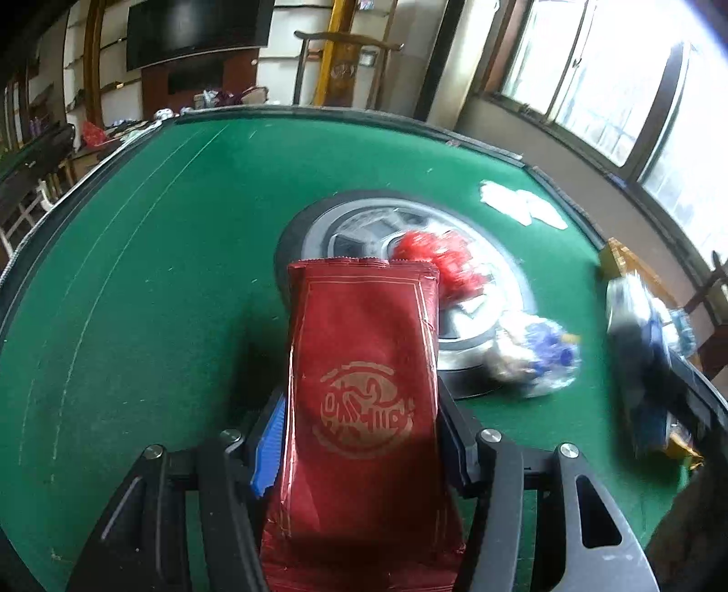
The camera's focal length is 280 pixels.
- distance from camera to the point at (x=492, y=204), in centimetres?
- about 33.3 centimetres
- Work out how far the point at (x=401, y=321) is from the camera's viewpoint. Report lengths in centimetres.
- about 10.4 centimetres
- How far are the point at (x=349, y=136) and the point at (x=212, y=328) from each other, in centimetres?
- about 38.2 centimetres
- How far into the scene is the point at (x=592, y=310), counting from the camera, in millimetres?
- about 244 millimetres
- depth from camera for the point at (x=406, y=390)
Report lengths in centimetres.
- about 9.3 centimetres
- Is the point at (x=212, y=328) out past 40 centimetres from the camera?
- no
